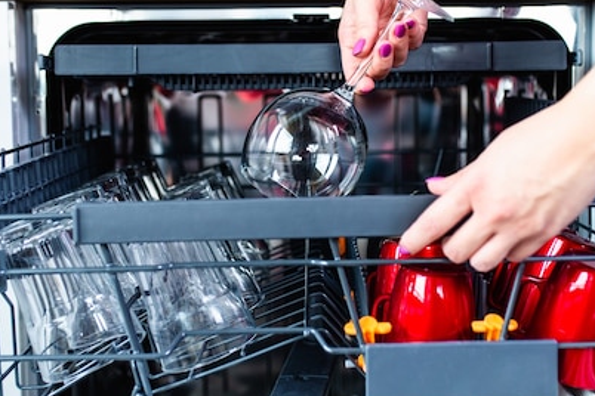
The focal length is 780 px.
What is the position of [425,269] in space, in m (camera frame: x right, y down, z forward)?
(0.11, 0.06, 0.67)

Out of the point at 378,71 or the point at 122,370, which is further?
the point at 122,370

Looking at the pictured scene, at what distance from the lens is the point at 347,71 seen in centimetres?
75

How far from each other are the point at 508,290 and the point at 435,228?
0.88 feet

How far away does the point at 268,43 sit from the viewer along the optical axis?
776mm

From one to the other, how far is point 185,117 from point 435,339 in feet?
2.29

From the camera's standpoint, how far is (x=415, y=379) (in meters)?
0.58

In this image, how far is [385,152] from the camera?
3.86 ft

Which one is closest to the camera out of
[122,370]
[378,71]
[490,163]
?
[490,163]

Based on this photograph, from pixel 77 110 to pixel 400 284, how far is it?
61cm

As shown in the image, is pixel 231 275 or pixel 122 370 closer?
pixel 231 275

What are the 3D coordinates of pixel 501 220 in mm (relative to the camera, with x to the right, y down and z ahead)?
(134, 15, 510)

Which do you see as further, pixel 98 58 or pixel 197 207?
pixel 98 58

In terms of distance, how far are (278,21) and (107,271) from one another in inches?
14.9

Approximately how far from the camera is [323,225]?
55 cm

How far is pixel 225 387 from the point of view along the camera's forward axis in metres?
1.30

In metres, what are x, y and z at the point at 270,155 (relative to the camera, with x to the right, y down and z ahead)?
(-0.03, -0.04, 0.76)

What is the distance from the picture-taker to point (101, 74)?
2.52 feet

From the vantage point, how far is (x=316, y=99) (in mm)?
764

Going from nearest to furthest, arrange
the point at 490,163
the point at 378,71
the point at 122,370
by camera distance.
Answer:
the point at 490,163
the point at 378,71
the point at 122,370

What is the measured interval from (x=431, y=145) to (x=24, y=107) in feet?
2.10

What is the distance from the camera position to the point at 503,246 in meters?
0.52

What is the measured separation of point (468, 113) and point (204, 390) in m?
0.62
